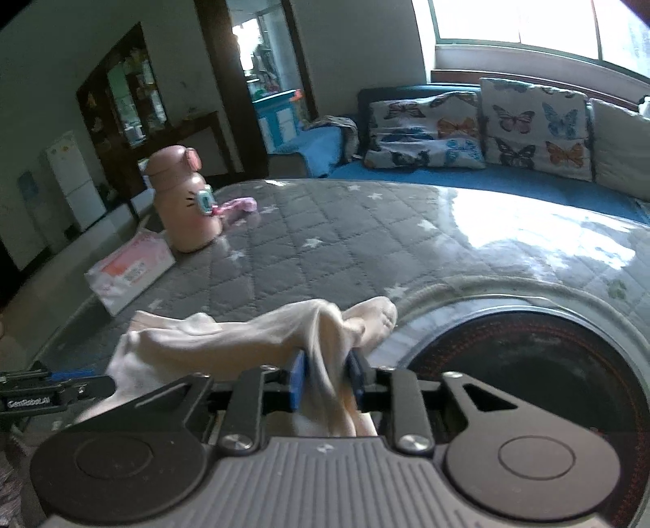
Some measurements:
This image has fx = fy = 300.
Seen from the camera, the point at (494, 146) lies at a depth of 126.4 cm.
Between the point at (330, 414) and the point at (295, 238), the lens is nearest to the point at (330, 414).
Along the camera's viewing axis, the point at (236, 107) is 226.4 cm out.
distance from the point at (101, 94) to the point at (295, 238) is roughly 477.9 cm
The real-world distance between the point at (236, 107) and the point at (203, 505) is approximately 282.8 cm.
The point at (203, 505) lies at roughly 3.6 cm from the camera.
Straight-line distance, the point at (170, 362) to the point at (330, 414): 13.2 cm.
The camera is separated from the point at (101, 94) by 277.8 cm.
